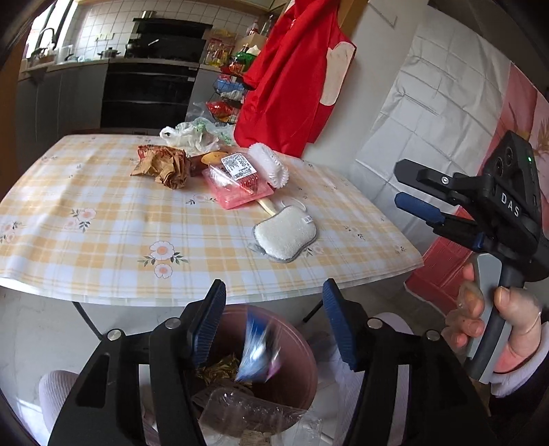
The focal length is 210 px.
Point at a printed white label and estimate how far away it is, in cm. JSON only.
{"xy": [239, 167], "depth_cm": 44.7}
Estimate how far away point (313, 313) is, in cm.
82.1
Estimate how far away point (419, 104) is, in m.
0.68
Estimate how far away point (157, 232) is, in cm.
31.2
